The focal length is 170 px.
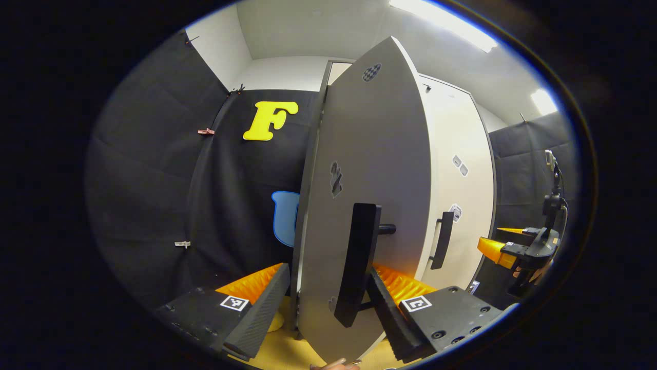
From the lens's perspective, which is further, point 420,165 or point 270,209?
point 270,209

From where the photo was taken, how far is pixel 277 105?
2.745 feet

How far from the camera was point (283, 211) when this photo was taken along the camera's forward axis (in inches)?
31.08

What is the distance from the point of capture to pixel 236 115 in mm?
807

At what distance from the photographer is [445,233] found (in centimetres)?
23.2

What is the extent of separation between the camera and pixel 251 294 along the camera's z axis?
0.080 metres

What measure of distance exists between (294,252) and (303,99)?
0.934 m

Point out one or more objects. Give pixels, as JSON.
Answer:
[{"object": "yellow coaster", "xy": [275, 321]}]

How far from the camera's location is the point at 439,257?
0.224 metres

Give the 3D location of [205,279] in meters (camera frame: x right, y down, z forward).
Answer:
(-0.792, 0.678, 0.677)

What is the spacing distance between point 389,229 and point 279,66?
1.390 metres

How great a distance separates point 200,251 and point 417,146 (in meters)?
1.130

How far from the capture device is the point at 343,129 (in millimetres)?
254

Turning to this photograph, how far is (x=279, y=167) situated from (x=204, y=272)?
2.978 ft

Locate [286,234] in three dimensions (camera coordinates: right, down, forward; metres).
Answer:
(-0.209, 0.268, 0.781)

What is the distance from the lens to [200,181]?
0.740 metres

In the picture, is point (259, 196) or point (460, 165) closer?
point (460, 165)
